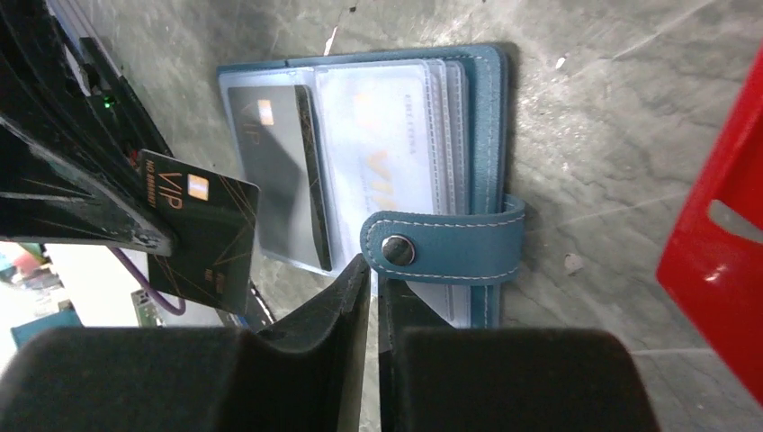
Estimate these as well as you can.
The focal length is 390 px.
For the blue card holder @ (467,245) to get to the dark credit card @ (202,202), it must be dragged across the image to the left.
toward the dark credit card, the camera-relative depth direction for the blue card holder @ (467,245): farther
